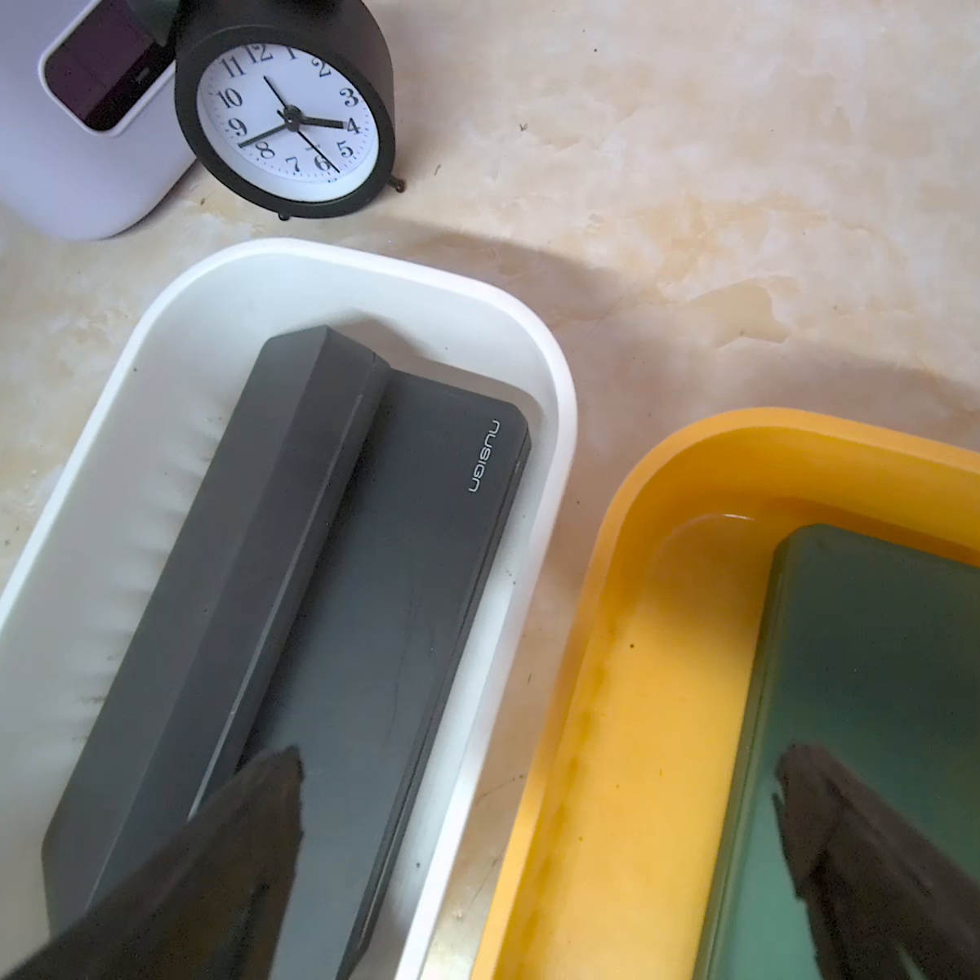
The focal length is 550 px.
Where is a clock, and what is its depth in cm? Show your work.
Pixel: (280, 66)
Edges: (176, 112), (392, 102)
Span in pixels = √((392 - 176)² + (112 - 102)²) = 216 px
True span ≈ 8.6 cm
Depth = focal length × true span / span in pixels = 550 × 8.6 / 216 = 21.9 cm
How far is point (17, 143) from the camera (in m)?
0.234
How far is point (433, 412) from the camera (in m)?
0.211
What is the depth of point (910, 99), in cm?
25.5
